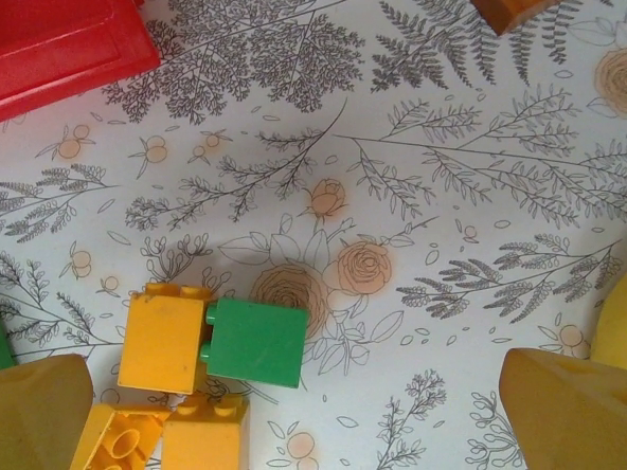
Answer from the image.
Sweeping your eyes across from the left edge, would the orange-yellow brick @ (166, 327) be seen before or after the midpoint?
before
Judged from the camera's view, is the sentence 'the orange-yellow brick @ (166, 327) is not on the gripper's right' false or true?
true
